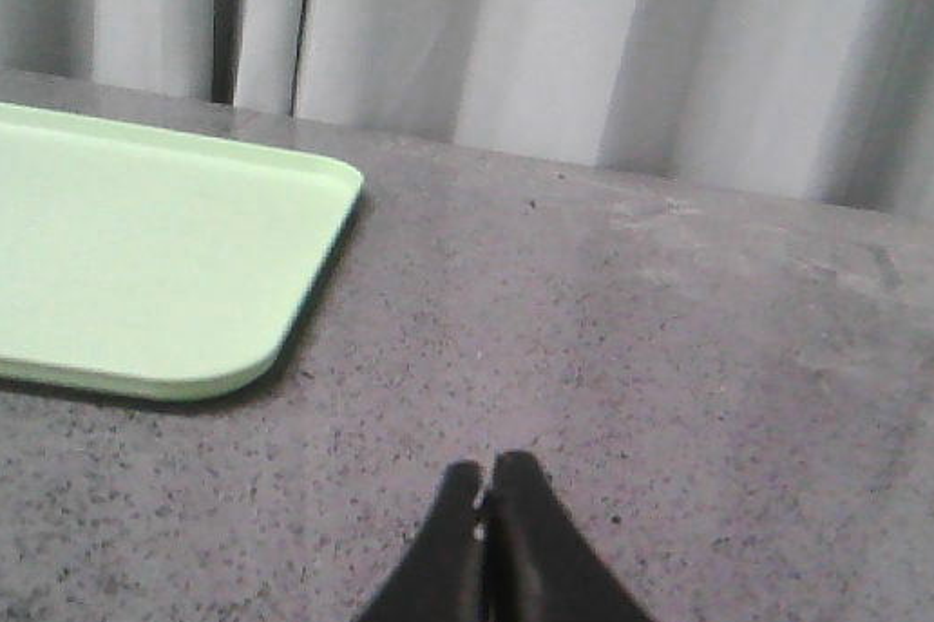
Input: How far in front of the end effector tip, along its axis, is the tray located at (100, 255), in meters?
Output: Roughly 0.275 meters.
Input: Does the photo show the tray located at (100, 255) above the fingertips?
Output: Yes.
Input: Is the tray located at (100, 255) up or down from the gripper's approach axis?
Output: Down.
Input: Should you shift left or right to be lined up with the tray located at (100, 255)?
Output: Left.
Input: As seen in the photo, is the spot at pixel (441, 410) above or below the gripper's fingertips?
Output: Above.
